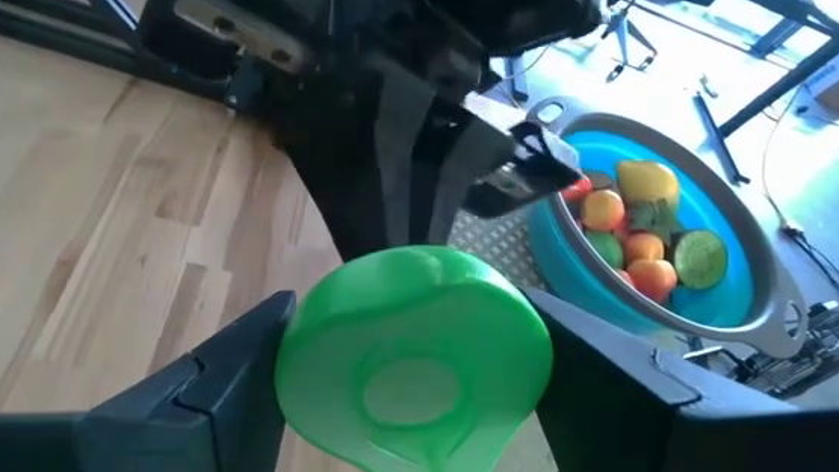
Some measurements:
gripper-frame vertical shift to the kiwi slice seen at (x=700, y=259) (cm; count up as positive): -11
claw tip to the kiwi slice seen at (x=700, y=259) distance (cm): 37
